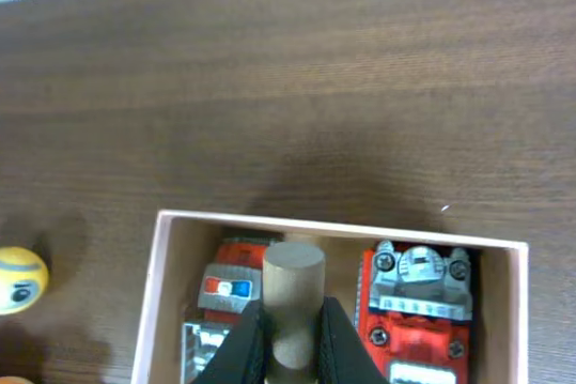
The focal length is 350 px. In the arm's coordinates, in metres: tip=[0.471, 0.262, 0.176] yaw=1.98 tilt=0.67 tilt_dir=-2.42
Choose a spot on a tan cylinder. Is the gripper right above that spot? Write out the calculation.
Tan cylinder: pixel (294, 283)
Spot straight below the gripper: (281, 318)
Gap right in the picture ≈ 0.008 m
Gap up in the picture ≈ 0.011 m
Picture right, in the arm's axes = (cos(yaw), sin(yaw)) = (cos(1.98), sin(1.98)) = (-0.398, 0.917)
Picture up, in the arm's axes = (-sin(yaw), cos(yaw)) = (-0.917, -0.398)
Move = gap right × picture right + gap up × picture up = 0.008 × (-0.398, 0.917) + 0.011 × (-0.917, -0.398) = (-0.013, 0.003) m
Target = tip + move = (0.471, 0.262) + (-0.013, 0.003) = (0.458, 0.265) m
Length of the move = √((-0.013)² + 0.003²) = 0.013 m
Lined up (within 0.02 m)? 0.013 < 0.02, so yes
